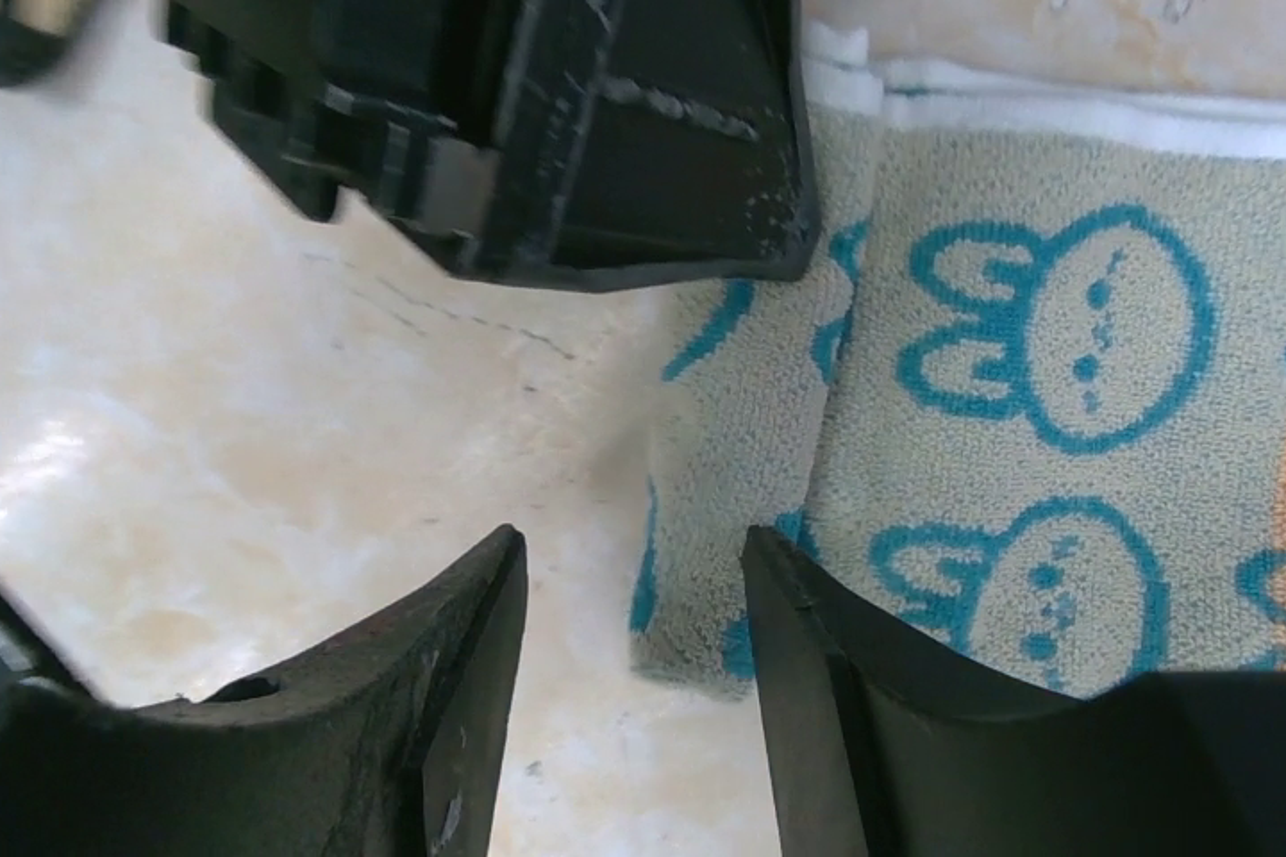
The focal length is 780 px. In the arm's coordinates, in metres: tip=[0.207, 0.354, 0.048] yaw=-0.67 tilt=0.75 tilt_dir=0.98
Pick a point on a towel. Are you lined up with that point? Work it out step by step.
Towel: at (1061, 411)
Spot straight below the gripper: (647, 516)
Gap right in the image ≈ 0.088 m
Gap up in the image ≈ 0.025 m
Image right, in the arm's axes = (cos(yaw), sin(yaw)) = (cos(-0.67), sin(-0.67)) = (0.784, -0.621)
Image up, in the arm's axes = (-sin(yaw), cos(yaw)) = (0.621, 0.784)
Move = gap right * image right + gap up * image up = 0.088 * (0.784, -0.621) + 0.025 * (0.621, 0.784) = (0.085, -0.035) m
Goal = tip + move = (0.207, 0.354) + (0.085, -0.035) = (0.292, 0.319) m
Length of the move = sqrt(0.085^2 + (-0.035)^2) = 0.092 m
Lined up (within 0.02 m)? 0.092 >= 0.02, so no
